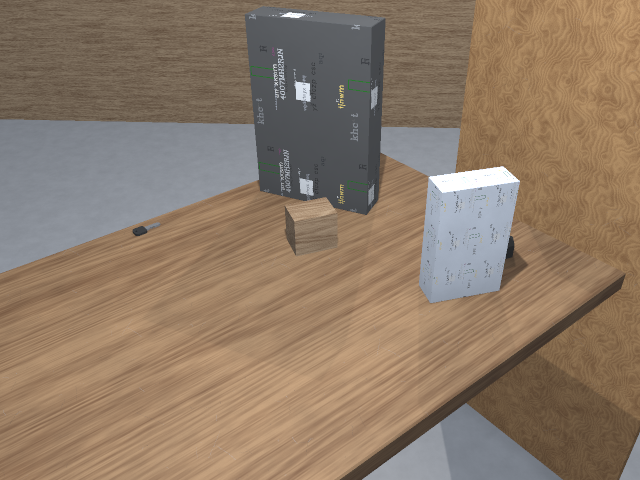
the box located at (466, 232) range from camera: 0.704 meters.
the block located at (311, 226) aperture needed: 0.075 meters.
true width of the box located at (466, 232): 0.103 meters.
